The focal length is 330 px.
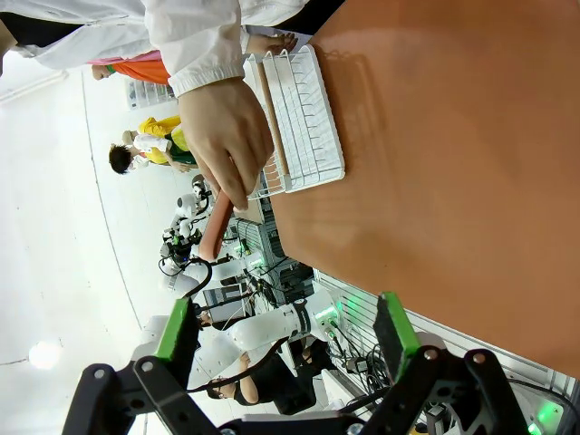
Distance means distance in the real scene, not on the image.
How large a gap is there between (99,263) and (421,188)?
5.18 metres

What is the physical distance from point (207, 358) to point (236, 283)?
177.8 cm

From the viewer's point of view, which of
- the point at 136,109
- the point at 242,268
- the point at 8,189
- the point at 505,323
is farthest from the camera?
the point at 136,109

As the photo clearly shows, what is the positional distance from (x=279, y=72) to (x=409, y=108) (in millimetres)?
323

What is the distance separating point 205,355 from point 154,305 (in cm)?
439.1

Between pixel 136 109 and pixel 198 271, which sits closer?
pixel 198 271

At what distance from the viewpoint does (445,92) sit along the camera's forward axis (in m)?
0.38

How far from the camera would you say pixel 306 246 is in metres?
1.06

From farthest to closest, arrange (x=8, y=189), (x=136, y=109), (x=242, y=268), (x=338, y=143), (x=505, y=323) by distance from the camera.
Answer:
(x=136, y=109), (x=8, y=189), (x=242, y=268), (x=338, y=143), (x=505, y=323)

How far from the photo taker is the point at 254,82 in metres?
0.68

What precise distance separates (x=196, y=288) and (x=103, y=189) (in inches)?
166.20

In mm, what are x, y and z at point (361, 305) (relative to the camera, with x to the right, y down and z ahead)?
(215, 249, 973)

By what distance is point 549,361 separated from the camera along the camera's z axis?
289 millimetres

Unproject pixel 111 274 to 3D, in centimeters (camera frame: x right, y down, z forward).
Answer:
(-280.8, 78.1, 461.6)

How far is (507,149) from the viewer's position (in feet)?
1.03

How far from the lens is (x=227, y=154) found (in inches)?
14.04

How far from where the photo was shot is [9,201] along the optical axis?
12.473 ft

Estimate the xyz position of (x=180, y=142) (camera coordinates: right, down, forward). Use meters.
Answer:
(-0.972, -0.721, 2.744)

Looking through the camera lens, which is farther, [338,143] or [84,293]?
[84,293]

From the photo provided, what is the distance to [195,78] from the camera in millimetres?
326

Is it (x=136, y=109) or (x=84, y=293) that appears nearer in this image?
(x=84, y=293)

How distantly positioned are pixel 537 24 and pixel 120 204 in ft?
17.52

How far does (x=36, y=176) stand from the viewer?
4.02m
